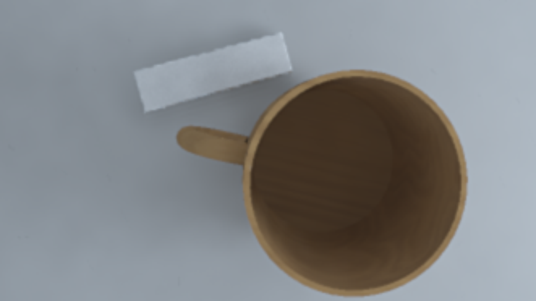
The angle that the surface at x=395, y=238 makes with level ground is 88 deg.
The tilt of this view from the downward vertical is 5 deg.
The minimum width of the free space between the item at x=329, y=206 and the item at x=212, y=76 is 1.0 cm.
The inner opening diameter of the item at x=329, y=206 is 8.7 cm.
